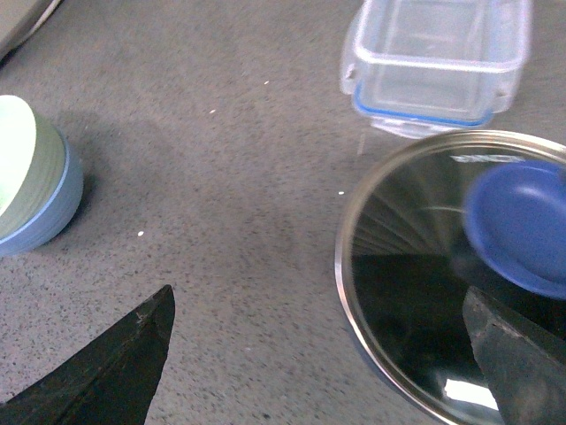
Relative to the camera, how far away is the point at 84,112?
414 mm

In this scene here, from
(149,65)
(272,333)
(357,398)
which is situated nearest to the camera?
(357,398)

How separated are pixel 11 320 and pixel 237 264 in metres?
0.207

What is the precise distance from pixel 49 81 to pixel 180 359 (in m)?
0.400

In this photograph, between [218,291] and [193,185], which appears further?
[193,185]

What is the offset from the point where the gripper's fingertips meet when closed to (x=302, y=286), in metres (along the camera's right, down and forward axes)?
(0.007, 0.034, 0.185)

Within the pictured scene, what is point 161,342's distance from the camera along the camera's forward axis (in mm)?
89

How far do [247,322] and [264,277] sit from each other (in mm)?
39

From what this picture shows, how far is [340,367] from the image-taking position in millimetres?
256

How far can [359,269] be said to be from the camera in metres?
0.192

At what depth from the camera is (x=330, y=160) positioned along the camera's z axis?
1.101 feet

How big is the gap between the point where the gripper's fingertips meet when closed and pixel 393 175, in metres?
0.135

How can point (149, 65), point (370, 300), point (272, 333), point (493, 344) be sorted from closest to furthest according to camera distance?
point (493, 344) < point (370, 300) < point (272, 333) < point (149, 65)

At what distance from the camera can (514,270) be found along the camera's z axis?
0.142 metres

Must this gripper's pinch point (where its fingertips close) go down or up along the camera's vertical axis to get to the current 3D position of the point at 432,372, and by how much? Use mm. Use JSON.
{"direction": "down", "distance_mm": 51}

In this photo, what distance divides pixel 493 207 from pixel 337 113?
235mm

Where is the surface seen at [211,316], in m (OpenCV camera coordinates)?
(-0.058, 0.081, 0.285)

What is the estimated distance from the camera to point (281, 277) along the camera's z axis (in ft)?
0.957

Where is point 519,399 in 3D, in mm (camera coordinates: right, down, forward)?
(54, 42, 80)

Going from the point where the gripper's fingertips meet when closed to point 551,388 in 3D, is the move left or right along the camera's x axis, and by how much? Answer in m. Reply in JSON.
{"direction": "right", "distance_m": 0.047}

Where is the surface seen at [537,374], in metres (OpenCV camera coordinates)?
(0.054, 0.034, 0.074)

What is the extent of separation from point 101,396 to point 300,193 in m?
0.269

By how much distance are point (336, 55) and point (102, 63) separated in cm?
30.0

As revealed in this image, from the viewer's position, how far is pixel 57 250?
333 millimetres

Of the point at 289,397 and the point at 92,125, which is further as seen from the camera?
the point at 92,125

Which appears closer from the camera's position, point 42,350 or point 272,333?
point 272,333

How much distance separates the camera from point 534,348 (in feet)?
0.245
